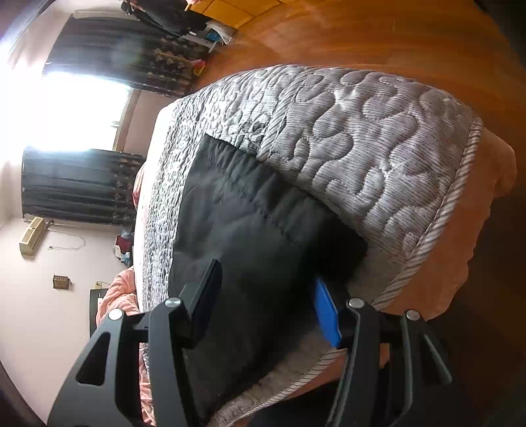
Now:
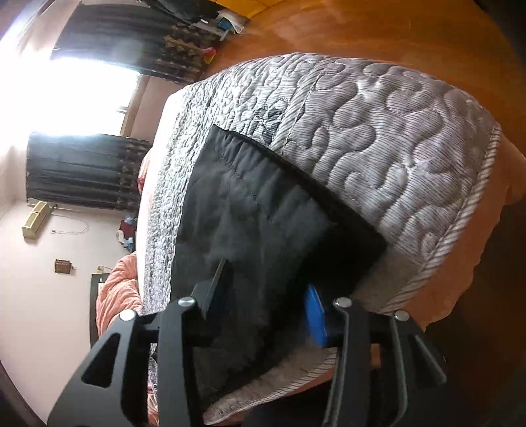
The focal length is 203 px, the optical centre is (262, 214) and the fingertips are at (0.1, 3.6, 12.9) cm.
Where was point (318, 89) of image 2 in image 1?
[298, 101]
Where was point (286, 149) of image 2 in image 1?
[270, 161]
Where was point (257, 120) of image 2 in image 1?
[243, 133]
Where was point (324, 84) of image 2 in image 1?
[303, 96]
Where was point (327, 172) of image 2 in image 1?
[309, 181]
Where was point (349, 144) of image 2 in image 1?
[328, 153]
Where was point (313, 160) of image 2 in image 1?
[295, 170]
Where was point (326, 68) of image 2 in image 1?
[306, 80]
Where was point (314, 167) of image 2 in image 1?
[297, 177]
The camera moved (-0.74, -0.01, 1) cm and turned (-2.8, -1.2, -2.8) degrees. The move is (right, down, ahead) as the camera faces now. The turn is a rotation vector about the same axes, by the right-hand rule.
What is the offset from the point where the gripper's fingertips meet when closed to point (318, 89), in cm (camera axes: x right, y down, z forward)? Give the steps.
Match in image 1: (298, 101)
Lens distortion: too large to triangulate
Depth ≈ 15.5 cm
Right of the camera ≈ 5.1 cm
Down from the camera ≈ -11.5 cm
From the fingertips = (right, down, depth) - fingertips = (5.1, -11.5, 15.5) - (0.1, 3.6, 12.9) = (5.0, -15.1, 2.6) cm
Would closing now pinch that exact spot? no
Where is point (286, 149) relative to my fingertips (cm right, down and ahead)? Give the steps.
Match in image 1: (270, 161)
Lens distortion: small
With the camera's turn undone = (270, 161) rotated by (2.8, 1.2, 2.8) degrees = (277, 151)
Shift in x = 277 - 286 = -9 px, too small to triangulate
Depth ≈ 17.8 cm
Right of the camera ≈ 2.2 cm
Down from the camera ≈ -5.9 cm
From the fingertips = (right, down, depth) - fingertips = (2.2, -5.9, 17.8) - (0.1, 3.6, 12.9) = (2.1, -9.5, 4.9) cm
Would closing now pinch that exact spot? no
